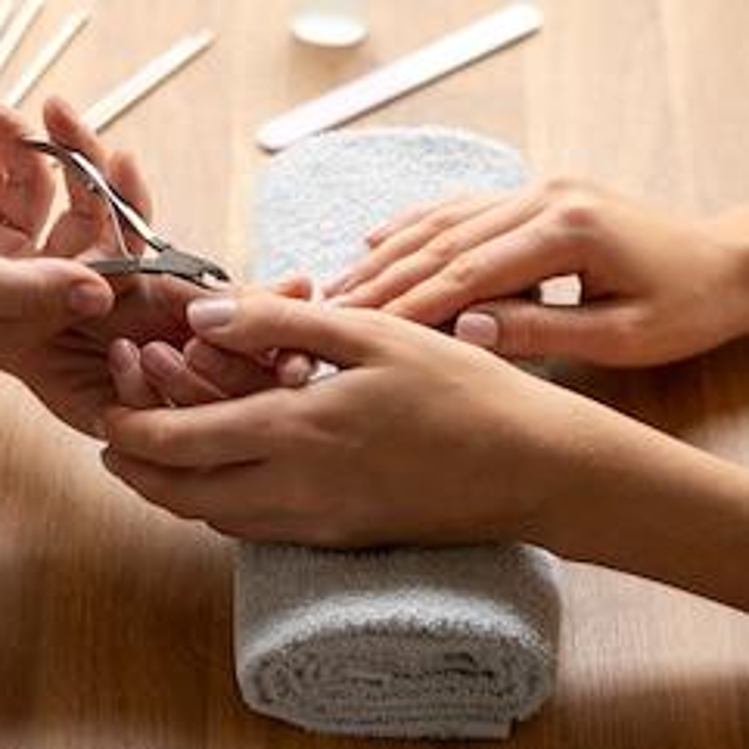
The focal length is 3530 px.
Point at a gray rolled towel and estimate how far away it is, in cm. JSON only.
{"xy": [383, 595], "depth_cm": 134.3}
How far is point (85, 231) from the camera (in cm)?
144.4
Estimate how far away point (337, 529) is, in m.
1.358
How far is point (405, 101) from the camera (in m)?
1.558
